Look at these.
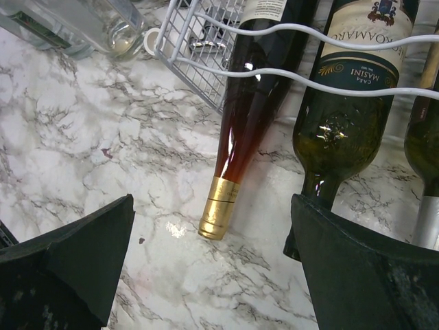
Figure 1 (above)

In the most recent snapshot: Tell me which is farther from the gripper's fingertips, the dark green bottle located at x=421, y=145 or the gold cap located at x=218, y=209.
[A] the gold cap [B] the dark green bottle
[B]

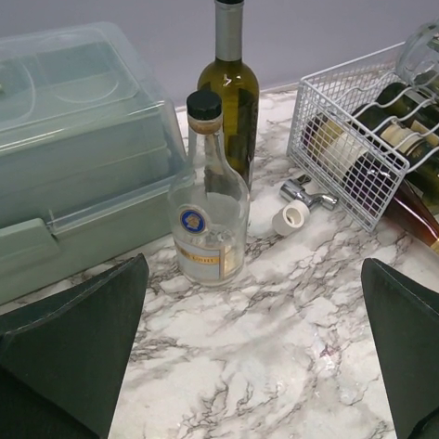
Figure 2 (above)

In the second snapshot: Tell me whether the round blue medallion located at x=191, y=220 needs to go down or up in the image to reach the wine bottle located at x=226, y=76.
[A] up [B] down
[A]

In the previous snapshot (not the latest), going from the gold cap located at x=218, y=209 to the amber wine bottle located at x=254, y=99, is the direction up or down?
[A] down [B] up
[B]

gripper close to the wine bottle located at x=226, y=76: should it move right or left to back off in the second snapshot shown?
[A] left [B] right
[B]

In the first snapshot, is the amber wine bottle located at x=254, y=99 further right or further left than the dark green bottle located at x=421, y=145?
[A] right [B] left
[B]

